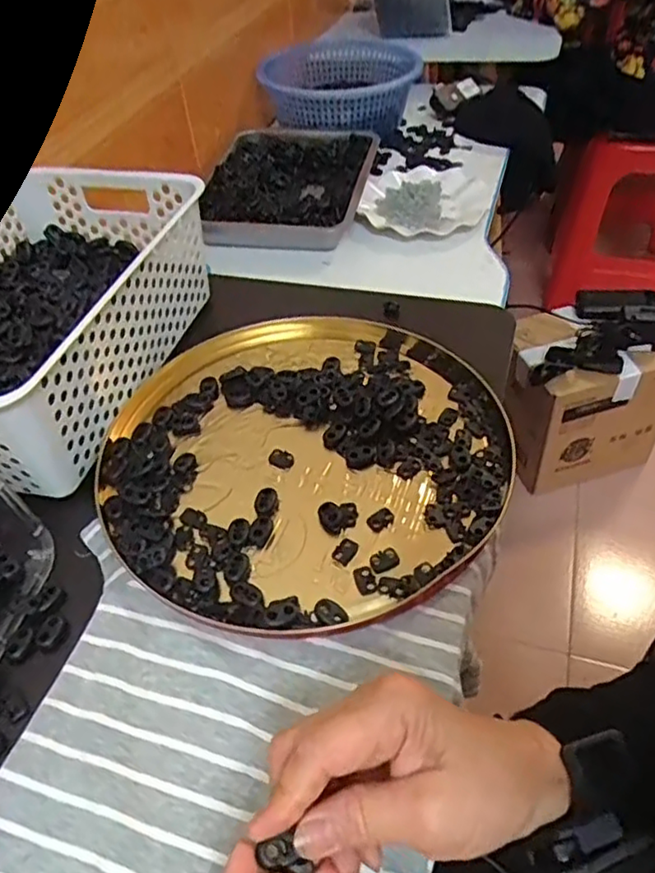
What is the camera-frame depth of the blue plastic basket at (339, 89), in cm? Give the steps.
Edge pixels: (255, 74), (409, 92)
Physical size across the line of sight ≈ 27.2 cm
Size in pixels = √((409 - 255)² + (92 - 74)²) = 155 px
Focal length ≈ 640 px
Distance = focal length × physical size / size in pixels = 640 × 27.2 / 155 = 112.3 cm
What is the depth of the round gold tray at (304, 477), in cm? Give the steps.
Edge pixels: (94, 477), (514, 477)
Physical size across the line of sight ≈ 31.1 cm
Size in pixels = 514 - 94 = 420 px
Distance = focal length × physical size / size in pixels = 640 × 31.1 / 420 = 47.4 cm
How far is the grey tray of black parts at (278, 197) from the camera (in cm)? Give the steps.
Edge pixels: (204, 188), (364, 188)
Physical size across the line of sight ≈ 24.0 cm
Size in pixels = 364 - 204 = 160 px
Distance = focal length × physical size / size in pixels = 640 × 24.0 / 160 = 96.0 cm
